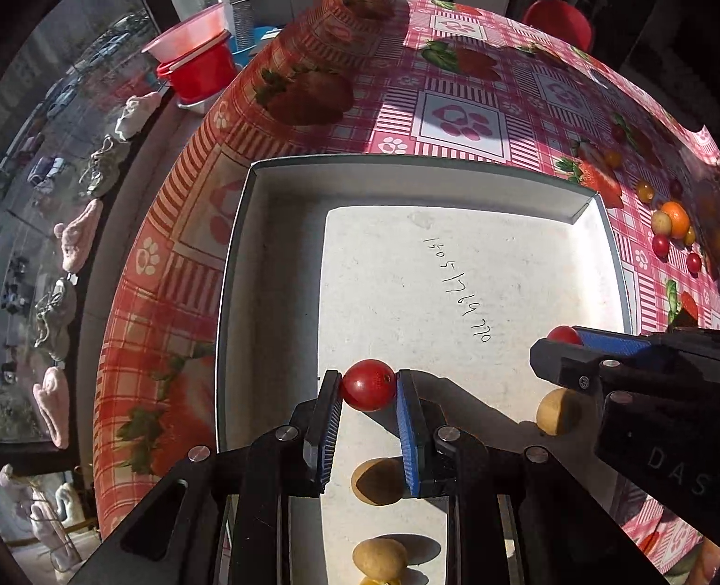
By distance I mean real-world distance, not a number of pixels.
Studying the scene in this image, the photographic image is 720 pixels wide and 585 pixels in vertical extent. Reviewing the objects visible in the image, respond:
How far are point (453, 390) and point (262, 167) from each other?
0.496 ft

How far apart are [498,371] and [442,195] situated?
0.340 feet

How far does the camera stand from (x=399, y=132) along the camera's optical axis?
0.187m

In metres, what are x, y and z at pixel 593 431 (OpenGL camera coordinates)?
(0.148, -0.087, -0.123)

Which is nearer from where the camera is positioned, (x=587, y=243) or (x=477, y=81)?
(x=587, y=243)

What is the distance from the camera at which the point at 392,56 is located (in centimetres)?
22.1

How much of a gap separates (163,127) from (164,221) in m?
1.274

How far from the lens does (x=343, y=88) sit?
202mm

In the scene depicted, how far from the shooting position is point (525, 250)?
15.4cm

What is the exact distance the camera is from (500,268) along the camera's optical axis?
0.151 m

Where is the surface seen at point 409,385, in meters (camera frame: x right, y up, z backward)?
(0.019, -0.035, -0.105)

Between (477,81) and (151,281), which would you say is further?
(477,81)

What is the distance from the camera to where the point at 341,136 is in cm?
18.7

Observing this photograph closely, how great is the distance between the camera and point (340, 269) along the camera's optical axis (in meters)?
0.152

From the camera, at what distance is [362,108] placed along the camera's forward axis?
0.195m

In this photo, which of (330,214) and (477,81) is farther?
(477,81)

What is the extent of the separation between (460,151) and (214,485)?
22.6cm
